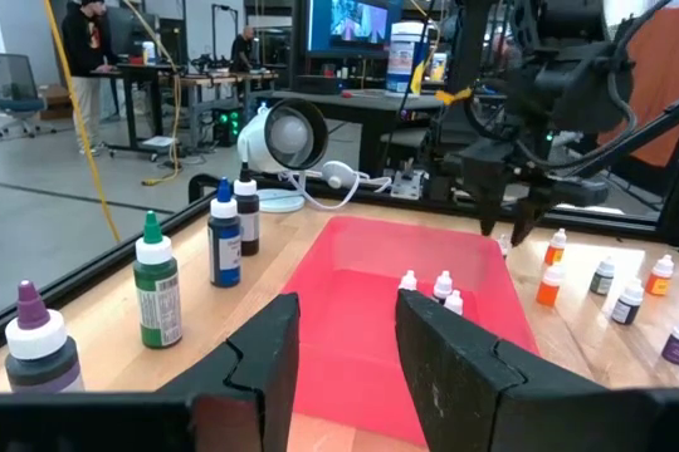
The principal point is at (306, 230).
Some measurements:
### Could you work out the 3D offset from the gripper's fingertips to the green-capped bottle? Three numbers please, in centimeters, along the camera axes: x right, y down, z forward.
(-12.8, 0.6, 20.9)

